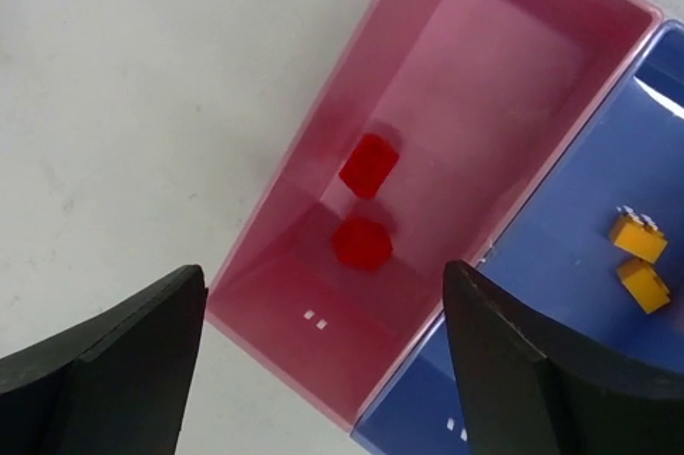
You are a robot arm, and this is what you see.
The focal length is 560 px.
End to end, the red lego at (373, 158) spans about 27 millimeters.
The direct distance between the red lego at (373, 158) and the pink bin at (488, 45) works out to 67 millimeters.
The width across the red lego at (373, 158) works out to 18 millimeters.
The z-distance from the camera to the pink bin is 226 millimeters.
